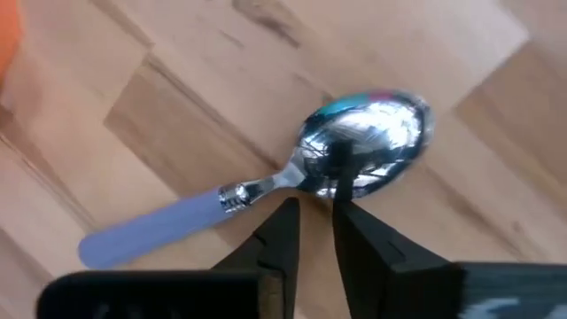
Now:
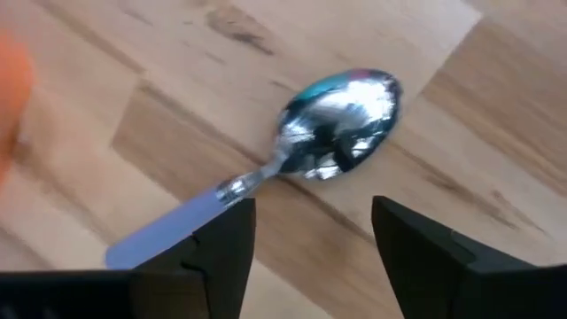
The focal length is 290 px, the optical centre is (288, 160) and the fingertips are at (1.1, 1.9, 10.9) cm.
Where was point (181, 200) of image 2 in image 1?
[178, 196]
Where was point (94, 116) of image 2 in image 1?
[88, 87]
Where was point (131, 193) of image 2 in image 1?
[121, 179]
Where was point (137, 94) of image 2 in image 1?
[142, 70]
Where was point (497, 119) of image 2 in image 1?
[528, 147]
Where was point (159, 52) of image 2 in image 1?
[172, 26]
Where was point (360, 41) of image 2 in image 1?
[396, 45]
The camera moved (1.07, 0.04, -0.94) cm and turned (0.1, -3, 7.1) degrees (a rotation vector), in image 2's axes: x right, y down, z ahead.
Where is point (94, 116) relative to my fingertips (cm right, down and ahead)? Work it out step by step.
Same point in image 1: (88, 87)
Lens distortion: small
Without the rotation = (88, 87) rotated by (-0.1, 3, -7.1) degrees = (103, 114)
Disparity in x = 103 − 94 = 9 px, too small to triangulate
Estimated depth ≈ 13.9 cm
Right of the camera = (x − centre x) × depth / focal length = (94 − 288) × 13.9 / 290 = -9.3 cm
Down from the camera = (y − centre y) × depth / focal length = (116 − 160) × 13.9 / 290 = -2.1 cm
From the fingertips = (right, down, depth) − fingertips = (-9.3, -2.1, 13.9) − (1.1, 1.9, 10.9) = (-10.4, -4.0, 3.0) cm
Between the fingers? no
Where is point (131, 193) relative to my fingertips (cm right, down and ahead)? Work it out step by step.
Same point in image 1: (121, 179)
Lens distortion: small
Without the rotation = (121, 179) rotated by (-0.1, 3, -7.1) degrees = (144, 198)
Disparity in x = 144 − 131 = 13 px
Pixels from centre = 144 − 288 = -144 px
Depth = (focal length × move right − pixels from centre × move ahead) / disparity = (290 × 1.07 − (-144) × (-0.94)) / 13 = (310.3 − 135.36) / 13 = 174.94 / 13 = 13.5 cm
Right of the camera = (x − centre x) × depth / focal length = (131 − 288) × 13.5 / 290 = -7.3 cm
Down from the camera = (y − centre y) × depth / focal length = (193 − 160) × 13.5 / 290 = 1.5 cm
From the fingertips = (right, down, depth) − fingertips = (-7.3, 1.5, 13.5) − (1.1, 1.9, 10.9) = (-8.4, -0.4, 2.6) cm
Between the fingers? no
